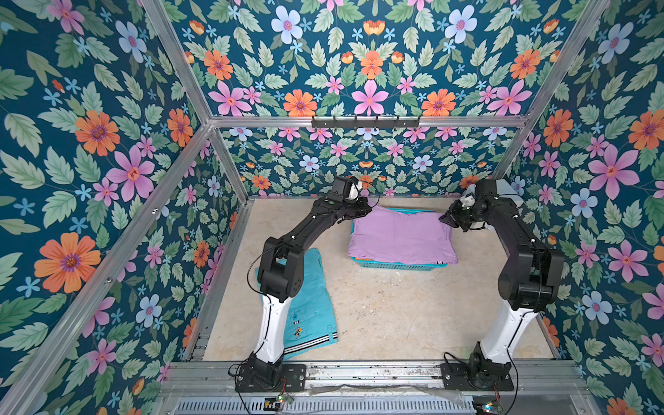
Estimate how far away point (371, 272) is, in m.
0.974
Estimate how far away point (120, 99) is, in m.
0.621
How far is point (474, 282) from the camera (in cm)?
95.4
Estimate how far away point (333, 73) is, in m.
0.833
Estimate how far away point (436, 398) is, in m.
0.718
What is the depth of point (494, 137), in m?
1.021
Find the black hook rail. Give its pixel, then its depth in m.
(334, 123), 0.943 m
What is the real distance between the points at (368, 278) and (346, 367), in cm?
30.5
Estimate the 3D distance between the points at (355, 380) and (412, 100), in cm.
94.4
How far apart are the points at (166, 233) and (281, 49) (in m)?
0.669
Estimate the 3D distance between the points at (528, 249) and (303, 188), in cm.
94.8
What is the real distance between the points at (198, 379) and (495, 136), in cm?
134.7
